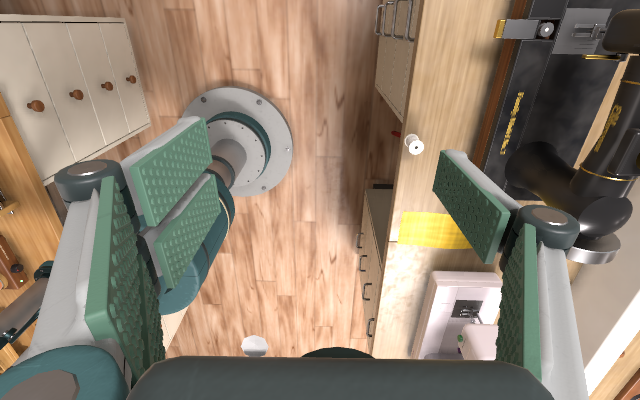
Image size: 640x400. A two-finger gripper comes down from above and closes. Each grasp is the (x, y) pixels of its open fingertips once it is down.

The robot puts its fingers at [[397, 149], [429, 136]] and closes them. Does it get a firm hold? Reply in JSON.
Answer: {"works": true}

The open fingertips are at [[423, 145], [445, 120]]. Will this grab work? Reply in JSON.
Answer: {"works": false, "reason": "finger_hits_object"}

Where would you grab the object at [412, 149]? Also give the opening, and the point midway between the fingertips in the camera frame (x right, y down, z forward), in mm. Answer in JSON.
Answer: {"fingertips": [[403, 149], [423, 135]], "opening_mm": 49, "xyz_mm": [195, -120, 661]}

